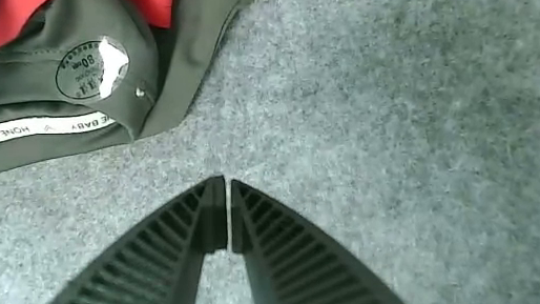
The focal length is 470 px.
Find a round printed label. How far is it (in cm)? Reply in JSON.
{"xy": [90, 72], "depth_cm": 19.8}
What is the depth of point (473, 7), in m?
0.22
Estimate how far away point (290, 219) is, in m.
0.11
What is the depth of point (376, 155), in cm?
22.2
